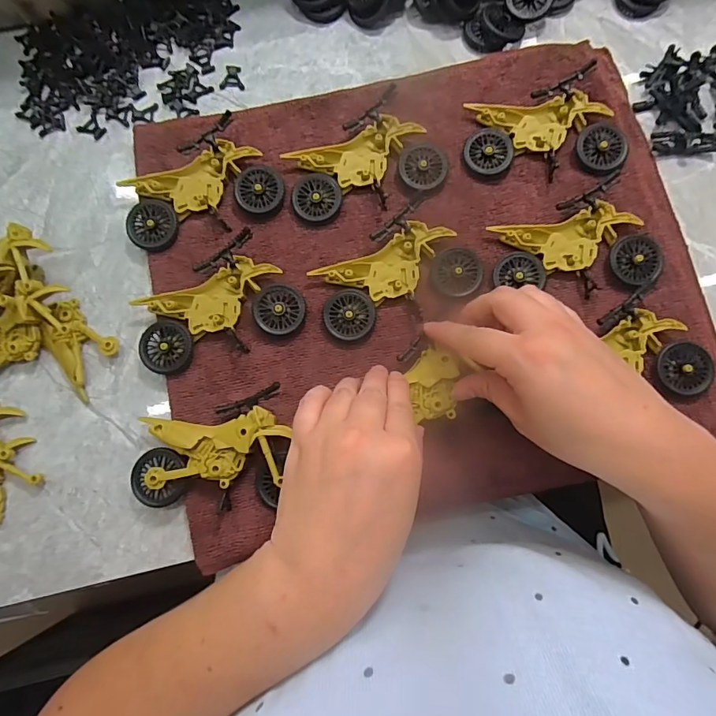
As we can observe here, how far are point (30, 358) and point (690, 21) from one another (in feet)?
1.93

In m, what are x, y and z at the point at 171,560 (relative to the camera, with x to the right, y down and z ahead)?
(-0.126, 0.136, 0.301)

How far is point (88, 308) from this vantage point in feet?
1.10

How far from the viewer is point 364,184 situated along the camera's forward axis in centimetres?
34.1

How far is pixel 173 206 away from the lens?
0.34 metres

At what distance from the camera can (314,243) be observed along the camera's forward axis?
33.6 cm

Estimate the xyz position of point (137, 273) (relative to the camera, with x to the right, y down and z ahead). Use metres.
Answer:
(-0.169, -0.065, 0.342)

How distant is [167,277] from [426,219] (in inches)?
7.83

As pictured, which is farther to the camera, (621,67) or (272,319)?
(621,67)

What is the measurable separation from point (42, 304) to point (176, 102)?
194mm

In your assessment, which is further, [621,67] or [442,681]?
[621,67]

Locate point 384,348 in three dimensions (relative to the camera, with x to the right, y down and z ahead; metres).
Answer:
(0.019, -0.007, 0.322)

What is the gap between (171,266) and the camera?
33.4 centimetres

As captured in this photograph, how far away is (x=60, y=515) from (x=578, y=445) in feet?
1.09

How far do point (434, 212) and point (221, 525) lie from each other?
0.886 ft

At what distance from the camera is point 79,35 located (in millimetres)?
374

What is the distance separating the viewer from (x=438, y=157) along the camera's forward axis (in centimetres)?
33.7

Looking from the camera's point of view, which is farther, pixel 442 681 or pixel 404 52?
pixel 404 52

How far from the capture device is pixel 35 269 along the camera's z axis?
0.33 metres

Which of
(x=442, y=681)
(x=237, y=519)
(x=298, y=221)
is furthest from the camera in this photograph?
(x=298, y=221)

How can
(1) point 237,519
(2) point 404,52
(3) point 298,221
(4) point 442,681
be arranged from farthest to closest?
(2) point 404,52, (3) point 298,221, (1) point 237,519, (4) point 442,681

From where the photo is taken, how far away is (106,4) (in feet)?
1.23

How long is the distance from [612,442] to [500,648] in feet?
0.37
